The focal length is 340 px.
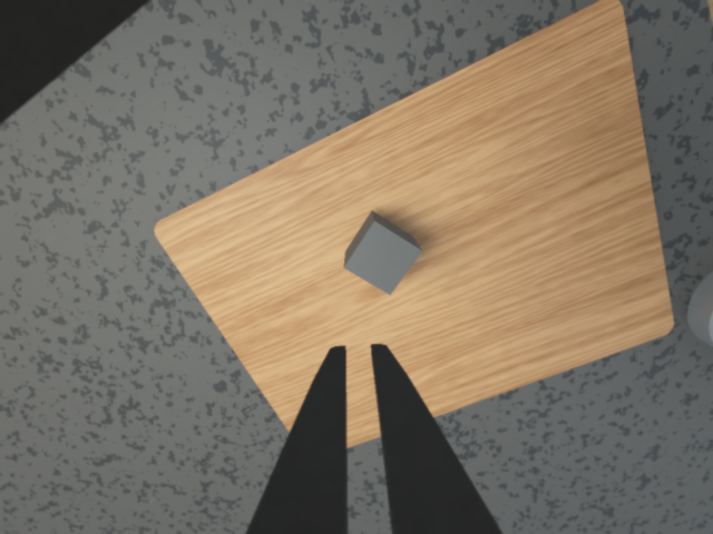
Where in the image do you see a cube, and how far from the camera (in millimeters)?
(381, 253), 236 millimeters

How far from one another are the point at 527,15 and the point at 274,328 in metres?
0.300

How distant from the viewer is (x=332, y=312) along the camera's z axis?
0.296 meters

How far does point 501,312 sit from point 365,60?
0.227m

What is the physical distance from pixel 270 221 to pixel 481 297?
0.618 feet

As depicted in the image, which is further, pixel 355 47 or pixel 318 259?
pixel 318 259

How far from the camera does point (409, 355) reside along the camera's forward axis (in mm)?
312

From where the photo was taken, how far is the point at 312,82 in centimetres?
23.8

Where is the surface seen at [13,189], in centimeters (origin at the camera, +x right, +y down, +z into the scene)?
(-26.5, -6.0, 26.3)

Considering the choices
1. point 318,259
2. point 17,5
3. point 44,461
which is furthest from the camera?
point 17,5

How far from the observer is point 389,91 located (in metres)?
0.240

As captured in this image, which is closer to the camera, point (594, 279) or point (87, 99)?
point (87, 99)

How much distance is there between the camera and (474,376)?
1.049 ft

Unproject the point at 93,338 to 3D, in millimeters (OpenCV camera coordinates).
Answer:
(-239, 65, 308)

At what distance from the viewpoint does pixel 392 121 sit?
24.5 centimetres

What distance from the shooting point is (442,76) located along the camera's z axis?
237 millimetres

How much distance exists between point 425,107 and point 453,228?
0.093 m

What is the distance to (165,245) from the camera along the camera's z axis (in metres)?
0.275
